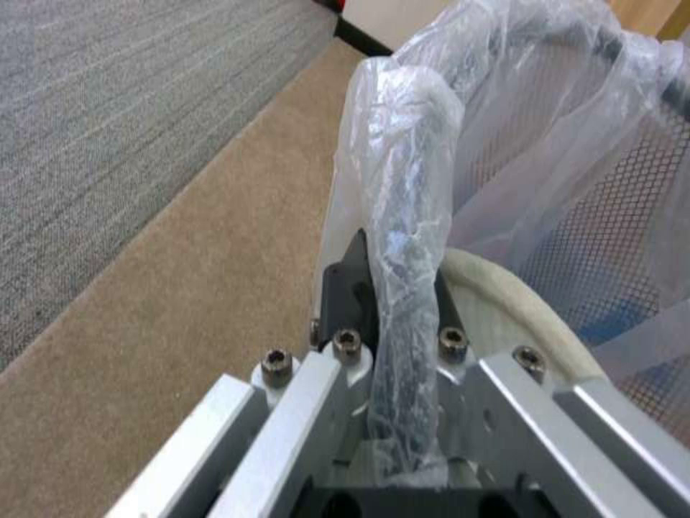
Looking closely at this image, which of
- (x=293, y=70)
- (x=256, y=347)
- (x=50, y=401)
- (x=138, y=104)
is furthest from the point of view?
(x=293, y=70)

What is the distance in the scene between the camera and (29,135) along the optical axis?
1.680 feet

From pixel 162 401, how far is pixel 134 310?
0.102 metres

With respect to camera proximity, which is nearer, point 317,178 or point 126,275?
point 126,275

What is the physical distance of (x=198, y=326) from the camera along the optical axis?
0.455 meters

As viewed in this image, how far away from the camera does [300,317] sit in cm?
52.0

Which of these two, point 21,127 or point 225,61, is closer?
point 21,127

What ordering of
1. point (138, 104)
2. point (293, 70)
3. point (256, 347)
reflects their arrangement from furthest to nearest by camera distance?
point (293, 70) → point (138, 104) → point (256, 347)

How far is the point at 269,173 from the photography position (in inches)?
25.91

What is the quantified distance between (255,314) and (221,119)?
1.151 feet

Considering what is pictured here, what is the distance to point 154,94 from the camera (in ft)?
2.161

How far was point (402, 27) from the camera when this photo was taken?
1.082 m

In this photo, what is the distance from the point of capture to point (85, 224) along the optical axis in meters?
0.472

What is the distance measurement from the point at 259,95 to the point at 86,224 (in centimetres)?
42.6

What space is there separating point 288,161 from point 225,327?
31.8cm

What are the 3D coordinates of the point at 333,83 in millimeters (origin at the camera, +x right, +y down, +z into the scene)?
(-28, -358, 941)

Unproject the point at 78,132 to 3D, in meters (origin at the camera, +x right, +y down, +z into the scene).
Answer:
(-0.420, -0.154, 0.548)

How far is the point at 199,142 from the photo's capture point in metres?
0.635

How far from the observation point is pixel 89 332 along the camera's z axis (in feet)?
1.323

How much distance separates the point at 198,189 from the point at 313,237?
0.648ft

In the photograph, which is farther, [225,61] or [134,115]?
[225,61]

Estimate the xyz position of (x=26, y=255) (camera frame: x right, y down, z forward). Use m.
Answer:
(-0.388, -0.006, 0.422)
